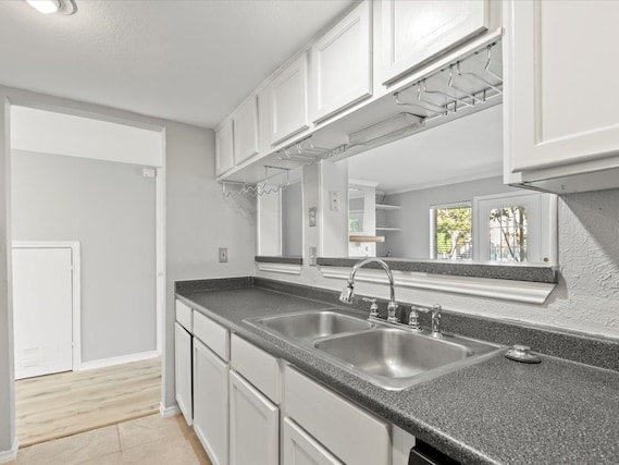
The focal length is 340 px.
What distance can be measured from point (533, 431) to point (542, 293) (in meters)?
0.54

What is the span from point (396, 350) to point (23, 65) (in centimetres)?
228

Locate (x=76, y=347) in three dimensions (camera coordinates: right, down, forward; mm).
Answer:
(-2231, 1104, 3130)

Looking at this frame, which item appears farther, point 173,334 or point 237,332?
point 173,334

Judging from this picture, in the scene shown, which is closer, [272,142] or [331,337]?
[331,337]

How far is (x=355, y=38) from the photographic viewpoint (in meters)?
1.27

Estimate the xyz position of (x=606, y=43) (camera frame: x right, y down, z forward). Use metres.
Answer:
(0.55, -0.35, 0.64)

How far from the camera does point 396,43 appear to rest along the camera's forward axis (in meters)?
1.10

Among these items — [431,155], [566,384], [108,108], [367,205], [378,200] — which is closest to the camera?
[566,384]

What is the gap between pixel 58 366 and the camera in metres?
3.06

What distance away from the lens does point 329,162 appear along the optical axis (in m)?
2.10

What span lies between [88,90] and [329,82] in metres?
1.54

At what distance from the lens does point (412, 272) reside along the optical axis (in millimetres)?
1447

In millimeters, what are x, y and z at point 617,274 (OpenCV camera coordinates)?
(811, 112, 914)

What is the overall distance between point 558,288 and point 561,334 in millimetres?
134

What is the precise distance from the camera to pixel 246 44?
1.57 meters

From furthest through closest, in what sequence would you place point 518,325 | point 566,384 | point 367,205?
1. point 367,205
2. point 518,325
3. point 566,384

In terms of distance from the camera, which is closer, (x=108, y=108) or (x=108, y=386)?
(x=108, y=108)

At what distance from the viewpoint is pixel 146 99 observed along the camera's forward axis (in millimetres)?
2107

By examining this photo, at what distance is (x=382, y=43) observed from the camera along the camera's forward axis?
116 cm

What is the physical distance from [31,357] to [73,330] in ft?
1.26

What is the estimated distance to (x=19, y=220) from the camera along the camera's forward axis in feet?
9.56

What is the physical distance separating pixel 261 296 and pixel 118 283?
199cm
